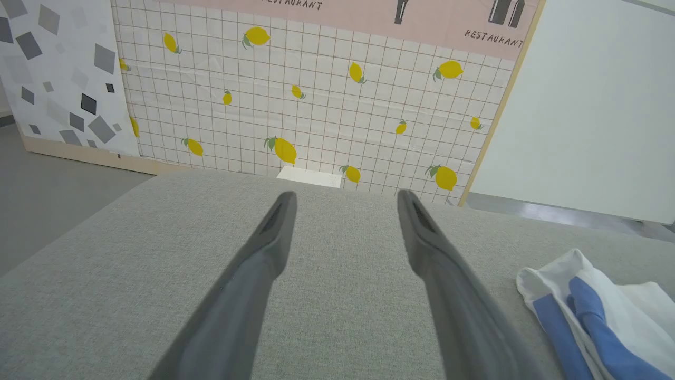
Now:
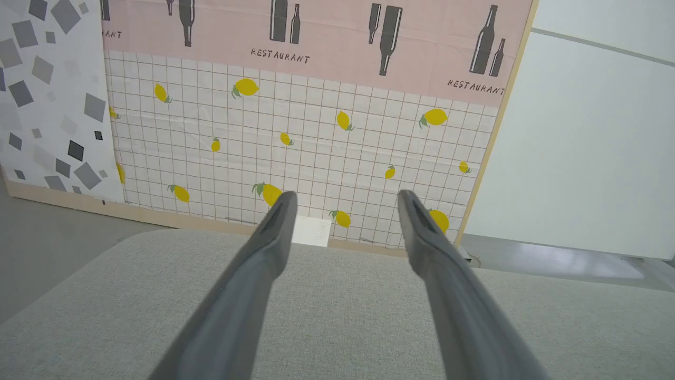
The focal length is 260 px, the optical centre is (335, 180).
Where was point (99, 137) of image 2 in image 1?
[111, 90]
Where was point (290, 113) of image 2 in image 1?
[302, 64]
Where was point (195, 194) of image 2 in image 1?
[208, 148]
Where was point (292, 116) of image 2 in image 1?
[304, 68]
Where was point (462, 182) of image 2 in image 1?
[472, 139]
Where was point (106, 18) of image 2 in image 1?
out of view
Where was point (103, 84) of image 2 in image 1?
[111, 34]
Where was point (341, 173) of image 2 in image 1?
[352, 128]
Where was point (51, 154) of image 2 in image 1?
[64, 108]
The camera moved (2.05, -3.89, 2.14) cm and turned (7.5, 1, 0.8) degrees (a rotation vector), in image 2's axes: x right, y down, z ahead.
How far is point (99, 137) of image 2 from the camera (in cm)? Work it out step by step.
Match in image 1: (111, 90)
Lens distortion: too large to triangulate
Estimated depth ≈ 89.2 cm
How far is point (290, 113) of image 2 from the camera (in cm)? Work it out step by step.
Match in image 1: (302, 64)
Lens distortion: small
Corrected for the turn = (302, 64) rotated by (-7.5, -1, -0.8) degrees = (298, 103)
Shift in y = 103 - 113 = -10 px
Pixels from centre = 103 - 180 = -77 px
Depth = (focal length · move down - pixels from centre · move ahead) / shift = (260 · (-3.89) - (-77) · 2.14) / (-10) = (-1011.4 - (-164.78)) / (-10) = -846.62 / (-10) = 84.7 cm
